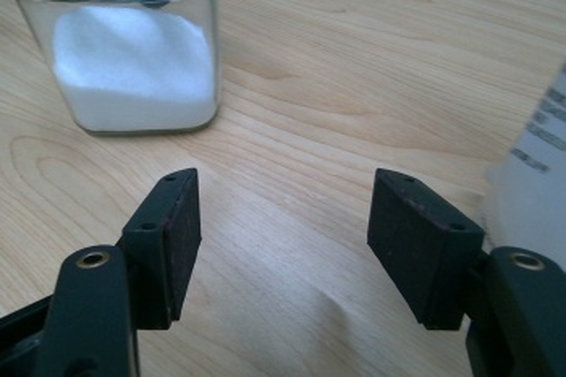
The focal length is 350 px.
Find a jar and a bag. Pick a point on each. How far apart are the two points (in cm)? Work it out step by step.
Jar: pixel (131, 65), depth: about 14.5 cm
Bag: pixel (553, 159), depth: about 8.9 cm
Difference across the image: about 13.5 cm
Depth difference = 14.5 - 8.9 = 5.6 cm
Total distance = sqrt(difference across the image^2 + depth difference^2) = sqrt(13.5^2 + 5.6^2) = 14.6 cm
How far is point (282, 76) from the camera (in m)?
0.204
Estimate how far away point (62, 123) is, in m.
0.174
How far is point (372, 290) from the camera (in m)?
0.124
